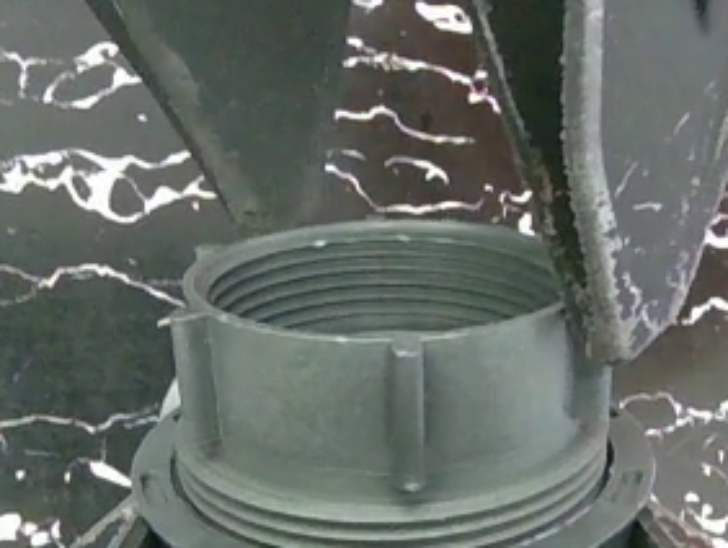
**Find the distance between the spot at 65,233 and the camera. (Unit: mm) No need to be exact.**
355

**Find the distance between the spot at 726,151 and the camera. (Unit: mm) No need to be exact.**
109

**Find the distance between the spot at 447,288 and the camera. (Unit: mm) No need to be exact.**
148

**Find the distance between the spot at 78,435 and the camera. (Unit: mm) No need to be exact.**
326

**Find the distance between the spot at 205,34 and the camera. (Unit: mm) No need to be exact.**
168

